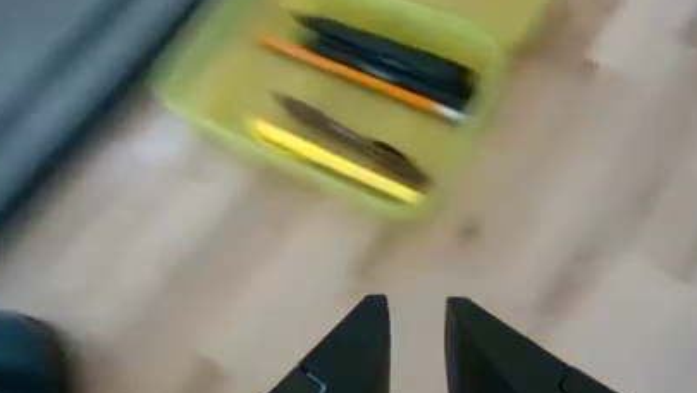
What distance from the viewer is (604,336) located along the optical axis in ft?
1.034

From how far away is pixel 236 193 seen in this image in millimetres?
401

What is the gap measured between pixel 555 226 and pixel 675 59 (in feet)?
0.493

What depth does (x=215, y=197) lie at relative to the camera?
403mm

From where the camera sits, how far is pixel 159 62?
45.4 cm

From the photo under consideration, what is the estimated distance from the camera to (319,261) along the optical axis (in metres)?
0.368

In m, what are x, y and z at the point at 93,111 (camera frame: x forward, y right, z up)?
(0.440, -0.197, 0.066)

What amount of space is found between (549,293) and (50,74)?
1710 millimetres

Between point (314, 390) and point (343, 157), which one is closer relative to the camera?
point (314, 390)

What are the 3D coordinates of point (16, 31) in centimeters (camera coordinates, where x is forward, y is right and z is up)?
(176.4, -102.4, 50.6)

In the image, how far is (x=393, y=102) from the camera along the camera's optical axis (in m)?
0.402

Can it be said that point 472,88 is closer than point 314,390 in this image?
No

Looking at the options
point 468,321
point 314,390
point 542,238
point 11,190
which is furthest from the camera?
point 11,190

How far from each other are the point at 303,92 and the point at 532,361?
0.365m

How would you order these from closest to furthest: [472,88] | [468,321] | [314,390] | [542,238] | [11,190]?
[314,390], [468,321], [542,238], [472,88], [11,190]

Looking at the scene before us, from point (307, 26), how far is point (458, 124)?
14.5cm

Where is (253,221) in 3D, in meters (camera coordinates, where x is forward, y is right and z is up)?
(0.389, -0.065, -0.018)

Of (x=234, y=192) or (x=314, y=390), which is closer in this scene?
(x=314, y=390)

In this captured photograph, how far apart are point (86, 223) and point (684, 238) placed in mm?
405

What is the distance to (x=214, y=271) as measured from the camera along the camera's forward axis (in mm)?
380

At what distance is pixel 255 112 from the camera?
1.376ft

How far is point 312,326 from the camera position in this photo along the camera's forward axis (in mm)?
351

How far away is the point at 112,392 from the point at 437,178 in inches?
10.01
